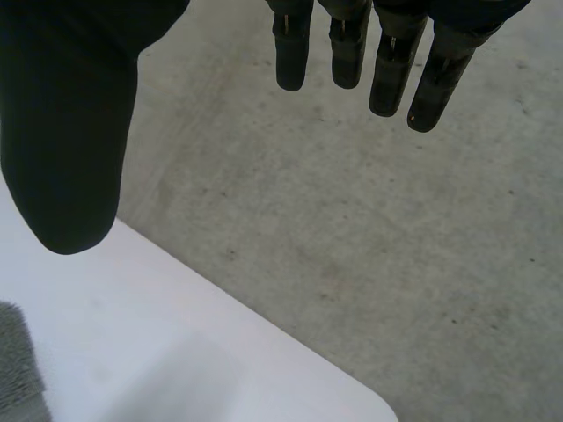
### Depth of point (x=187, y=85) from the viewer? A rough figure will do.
26 in

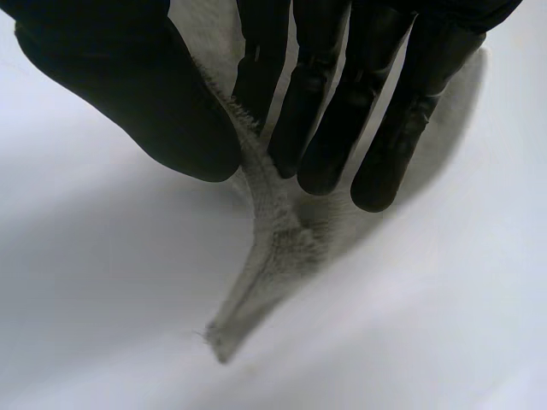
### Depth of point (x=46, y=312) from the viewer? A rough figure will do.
9 in

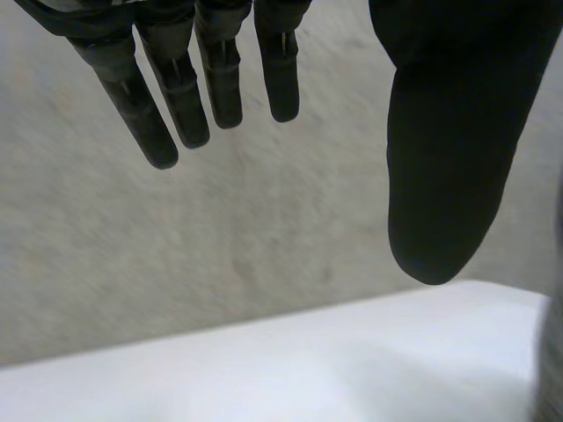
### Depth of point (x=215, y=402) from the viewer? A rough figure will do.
16 in

